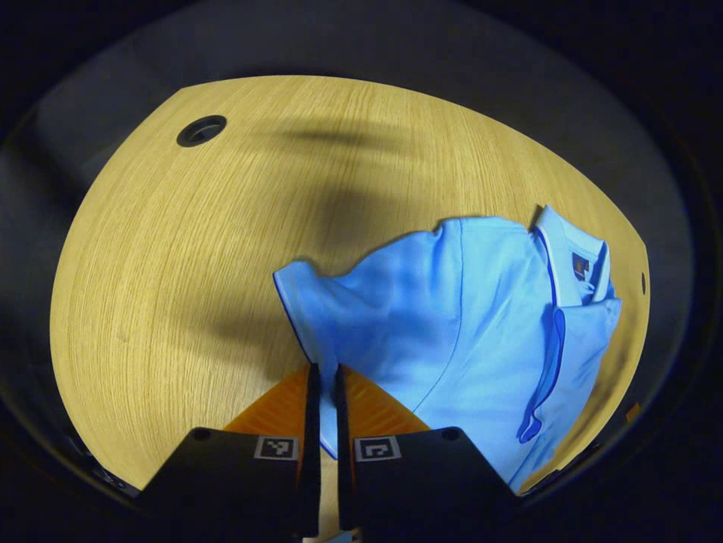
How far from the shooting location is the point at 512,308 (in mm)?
162

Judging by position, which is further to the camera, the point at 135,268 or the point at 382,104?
the point at 382,104

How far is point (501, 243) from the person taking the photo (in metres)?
0.173

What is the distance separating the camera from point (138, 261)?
0.138 m

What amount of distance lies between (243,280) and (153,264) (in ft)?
0.288

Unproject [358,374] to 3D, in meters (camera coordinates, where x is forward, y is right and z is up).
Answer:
(0.131, 0.000, -0.069)

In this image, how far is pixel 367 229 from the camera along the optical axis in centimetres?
16.8

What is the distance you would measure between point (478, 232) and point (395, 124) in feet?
0.469

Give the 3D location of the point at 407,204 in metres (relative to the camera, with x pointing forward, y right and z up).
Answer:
(0.175, 0.036, 0.057)

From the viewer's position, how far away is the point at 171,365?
0.126m

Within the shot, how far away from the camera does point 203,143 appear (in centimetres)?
17.1

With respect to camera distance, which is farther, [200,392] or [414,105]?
[414,105]

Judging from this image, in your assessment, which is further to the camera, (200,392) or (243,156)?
(243,156)

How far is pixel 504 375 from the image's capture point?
0.151m

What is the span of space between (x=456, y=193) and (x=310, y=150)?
0.427ft

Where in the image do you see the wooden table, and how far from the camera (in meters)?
(184, 250), 0.147 meters

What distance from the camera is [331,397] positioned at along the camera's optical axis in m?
0.129

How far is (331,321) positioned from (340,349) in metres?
0.021
